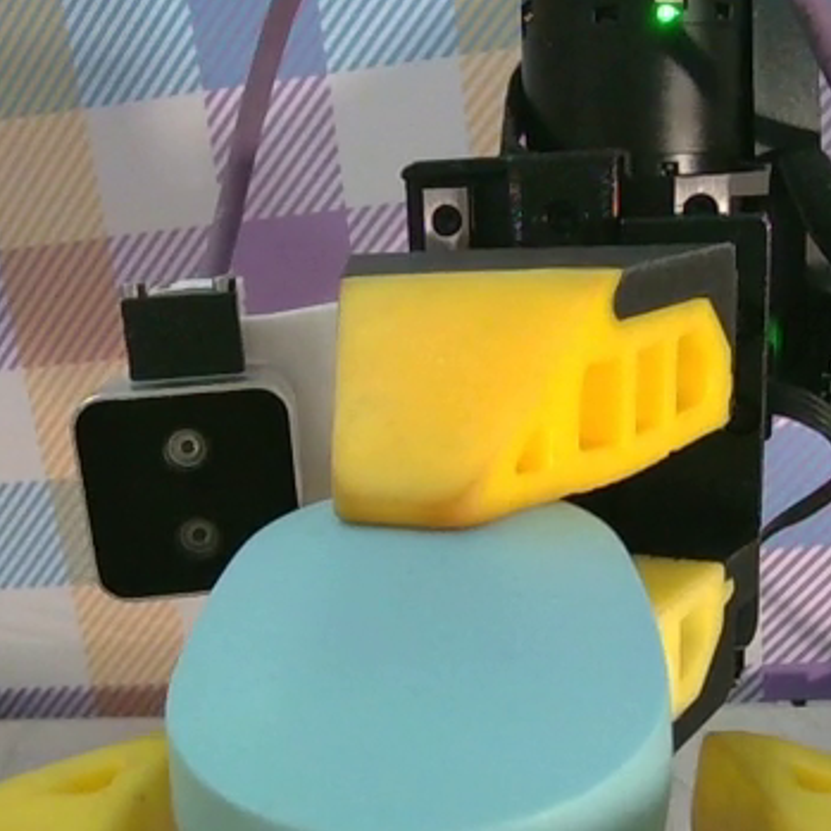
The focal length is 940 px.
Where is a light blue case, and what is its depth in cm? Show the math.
Location: (420, 722)
Endpoints: (172, 752), (670, 752)
Size in pixels = 670 - 172 = 498 px
Real size ≈ 3.6 cm
Depth = focal length × real size / size in pixels = 940 × 3.6 / 498 = 6.8 cm
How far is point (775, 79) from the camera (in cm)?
22.2
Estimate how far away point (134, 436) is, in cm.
17.4
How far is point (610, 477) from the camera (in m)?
0.107
